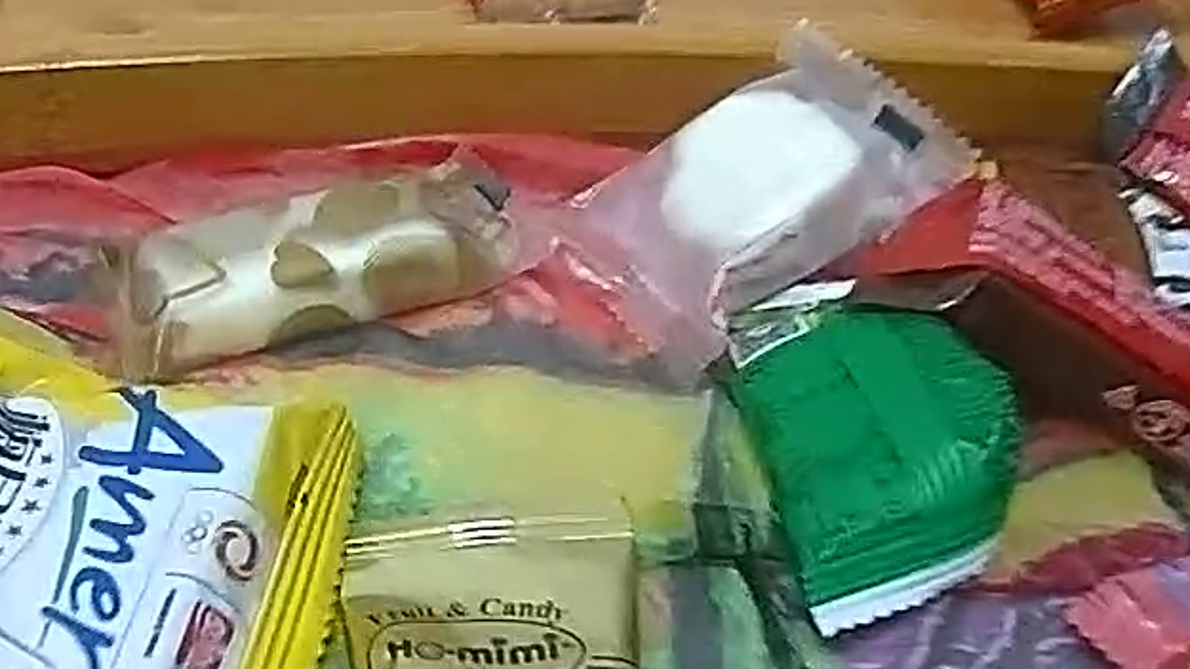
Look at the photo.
<question>Planning a pinch grasp on the green packet: how wide is it? A rough figure will do.</question>
<answer>4 centimeters.</answer>
<question>Can you tell how far the green packet is from the camera?
A. 61 centimeters
B. 35 centimeters
C. 20 centimeters</question>
<answer>C</answer>
